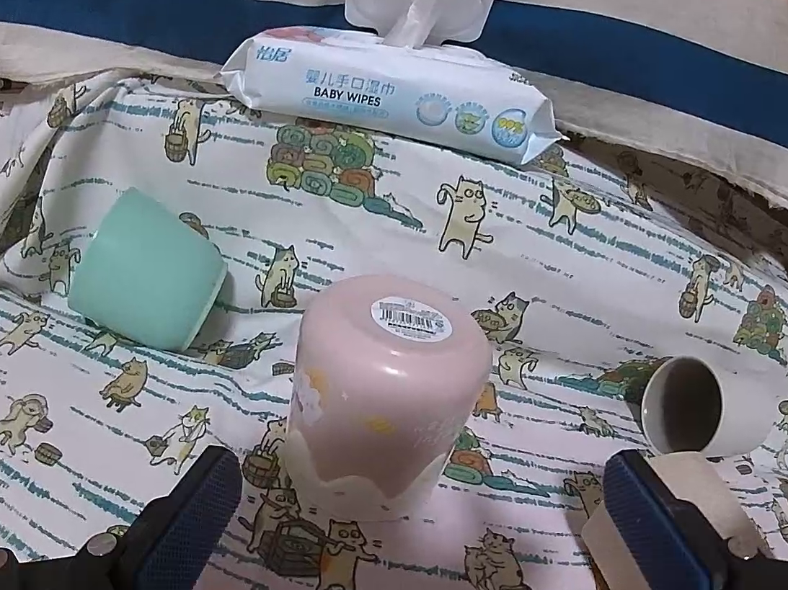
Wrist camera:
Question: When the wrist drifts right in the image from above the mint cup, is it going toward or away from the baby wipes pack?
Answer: toward

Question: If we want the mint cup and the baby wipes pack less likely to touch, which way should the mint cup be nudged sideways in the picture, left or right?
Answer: left

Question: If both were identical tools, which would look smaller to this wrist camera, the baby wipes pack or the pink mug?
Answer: the baby wipes pack

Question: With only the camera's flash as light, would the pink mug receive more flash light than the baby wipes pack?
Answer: yes

